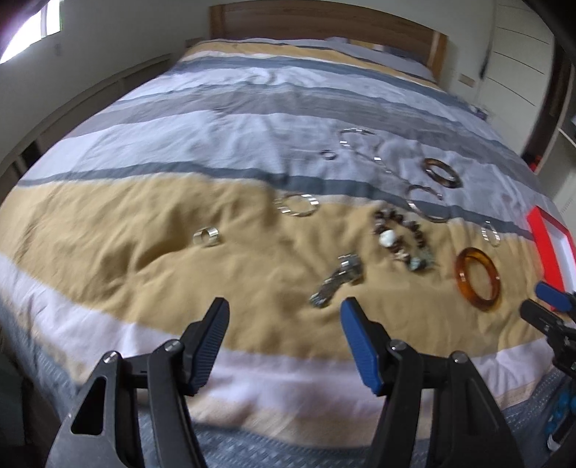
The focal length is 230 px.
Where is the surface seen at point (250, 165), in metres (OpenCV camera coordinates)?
(-0.046, -0.083, 0.262)

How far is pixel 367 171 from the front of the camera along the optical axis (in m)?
0.272

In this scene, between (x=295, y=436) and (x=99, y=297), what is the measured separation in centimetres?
19.7

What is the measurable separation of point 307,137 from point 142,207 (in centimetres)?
24.4

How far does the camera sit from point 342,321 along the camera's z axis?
4.30 inches

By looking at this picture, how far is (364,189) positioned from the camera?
0.248 m

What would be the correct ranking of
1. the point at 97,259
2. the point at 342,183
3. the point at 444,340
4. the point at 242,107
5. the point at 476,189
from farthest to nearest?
the point at 242,107
the point at 476,189
the point at 342,183
the point at 97,259
the point at 444,340

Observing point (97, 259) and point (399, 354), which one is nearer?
point (399, 354)

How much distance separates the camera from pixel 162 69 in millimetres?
1355

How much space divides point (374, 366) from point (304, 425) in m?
0.078

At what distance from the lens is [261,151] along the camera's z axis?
28.1 centimetres

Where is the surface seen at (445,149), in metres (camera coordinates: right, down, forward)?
(0.322, -0.176, 0.359)

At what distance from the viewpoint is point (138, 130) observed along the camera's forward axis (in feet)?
1.121

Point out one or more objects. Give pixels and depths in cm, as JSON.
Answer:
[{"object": "watch", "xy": [338, 279], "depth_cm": 17.8}]

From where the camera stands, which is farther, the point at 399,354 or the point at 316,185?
the point at 316,185

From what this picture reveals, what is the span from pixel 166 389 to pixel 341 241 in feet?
0.592

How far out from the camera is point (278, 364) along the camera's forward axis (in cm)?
12.9

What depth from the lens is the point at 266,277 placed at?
0.169m
